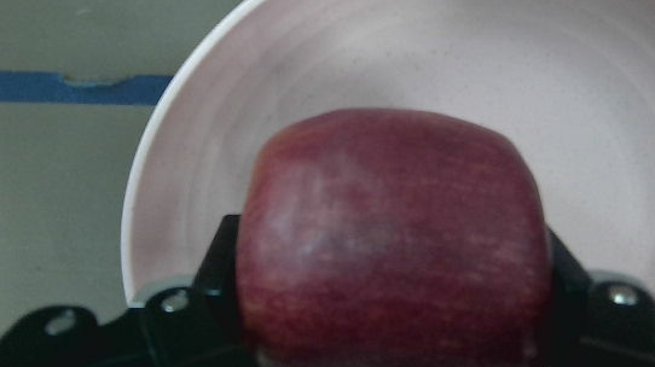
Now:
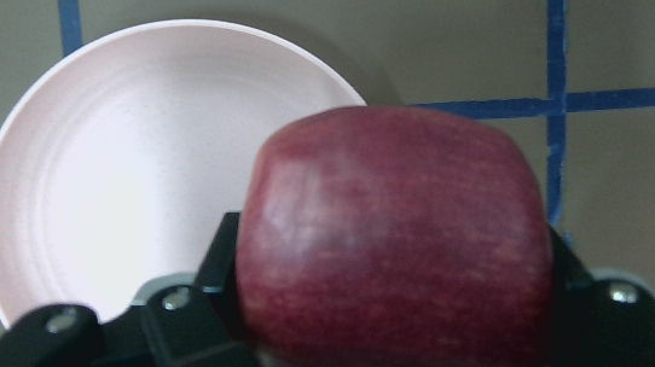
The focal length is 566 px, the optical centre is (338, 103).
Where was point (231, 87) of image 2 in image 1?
[540, 37]
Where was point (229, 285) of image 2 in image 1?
on the gripper
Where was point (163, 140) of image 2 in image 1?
hidden
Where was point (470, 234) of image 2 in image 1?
moved
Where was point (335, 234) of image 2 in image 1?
moved
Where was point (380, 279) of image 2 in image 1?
moved
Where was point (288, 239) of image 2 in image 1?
moved
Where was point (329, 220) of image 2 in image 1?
moved
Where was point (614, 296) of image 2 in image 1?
on the gripper
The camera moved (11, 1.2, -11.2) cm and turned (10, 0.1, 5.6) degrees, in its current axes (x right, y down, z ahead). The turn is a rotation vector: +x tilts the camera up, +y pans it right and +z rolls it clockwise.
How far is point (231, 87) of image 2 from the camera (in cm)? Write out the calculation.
In image 1: (540, 37)
Lens distortion: small
Without the rotation = (540, 37) rotated by (-10, -0.1, -5.6) degrees = (535, 117)
Shift in x = 535 − 231 = 304 px
Pixels from centre = 535 − 338 = 197 px
Depth = (focal length × move right − pixels from centre × move ahead) / shift = (566 × 11 − 197 × (-11.2)) / 304 = (6226 − (-2206.4)) / 304 = 8432.4 / 304 = 27.7 cm
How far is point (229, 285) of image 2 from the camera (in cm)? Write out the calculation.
In image 1: it moves with the camera, so can't triangulate
Depth ≈ 12.2 cm
